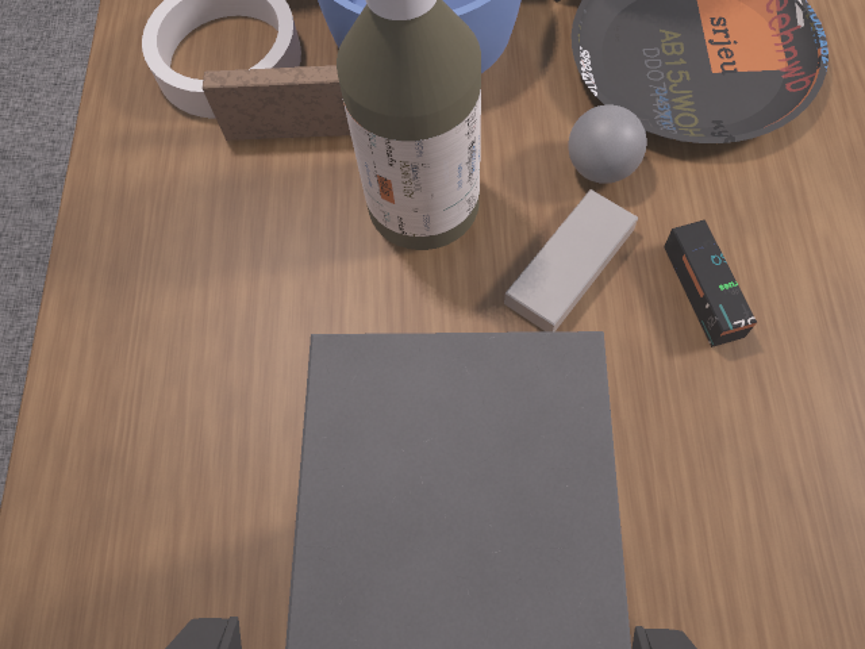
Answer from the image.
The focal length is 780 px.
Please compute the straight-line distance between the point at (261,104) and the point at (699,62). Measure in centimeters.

around 27 cm

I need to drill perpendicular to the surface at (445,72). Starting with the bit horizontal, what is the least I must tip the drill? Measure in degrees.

around 31 degrees

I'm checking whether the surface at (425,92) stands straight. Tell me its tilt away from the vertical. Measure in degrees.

around 31 degrees

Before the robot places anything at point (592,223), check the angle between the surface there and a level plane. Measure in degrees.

around 0 degrees

